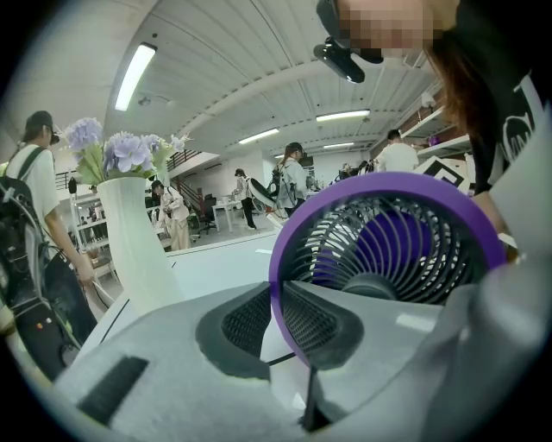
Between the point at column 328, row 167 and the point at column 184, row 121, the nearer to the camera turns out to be the point at column 184, row 121.
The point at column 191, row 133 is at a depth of 9.2 ft.
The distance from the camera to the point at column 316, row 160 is 16.3 ft.
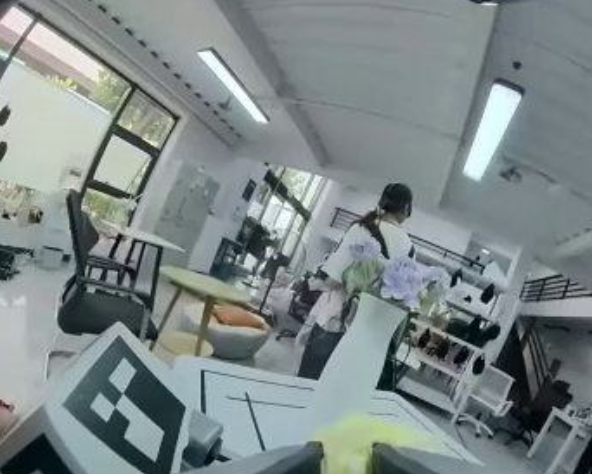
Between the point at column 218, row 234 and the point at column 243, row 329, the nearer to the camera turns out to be the point at column 243, row 329.
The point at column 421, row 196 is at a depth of 12.1 ft.
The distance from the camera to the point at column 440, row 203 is 11.6 ft.
